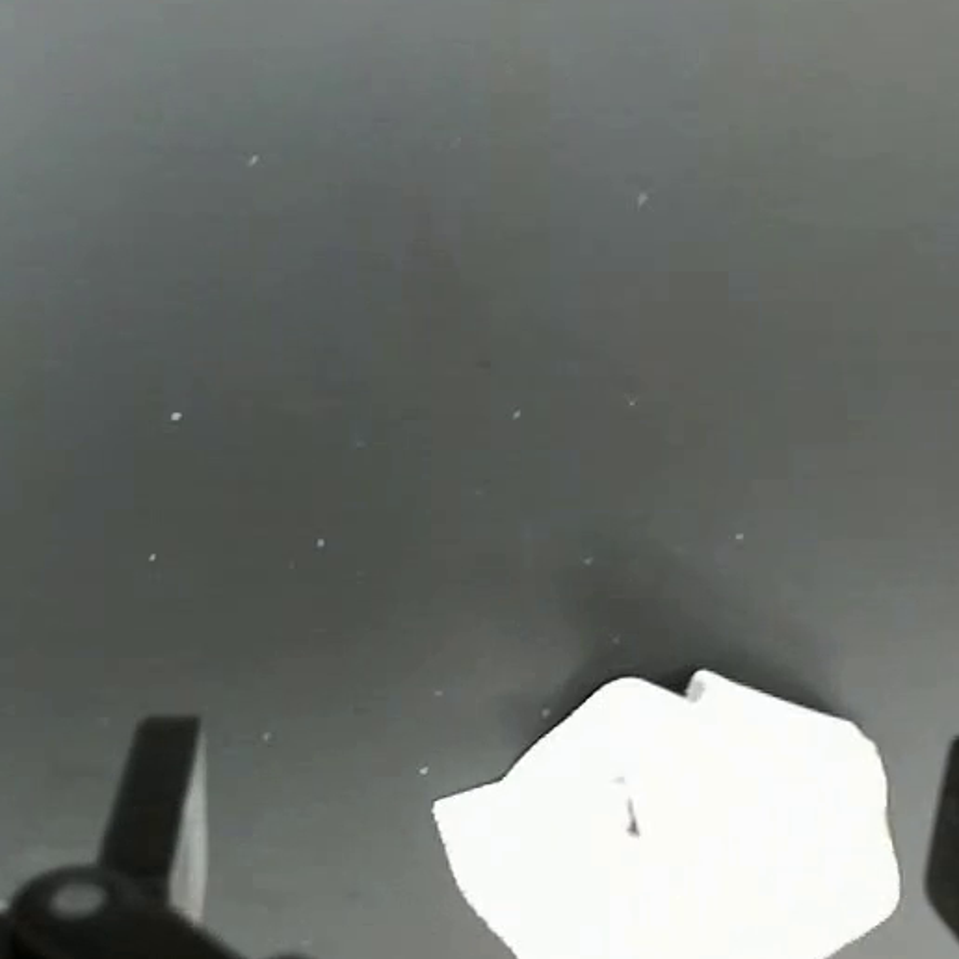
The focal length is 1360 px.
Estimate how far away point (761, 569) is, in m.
0.442
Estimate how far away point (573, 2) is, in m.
0.356
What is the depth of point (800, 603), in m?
0.450
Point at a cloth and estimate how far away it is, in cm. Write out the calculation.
Location: (684, 855)
Opposite edges: (507, 948), (861, 733)
Size in the image = √((861 - 507)² + (948 - 733)²) = 414 px
Actual size ≈ 14.6 cm
Distance = focal length · actual size / size in the image = 1360 · 14.6 / 414 = 48.0 cm
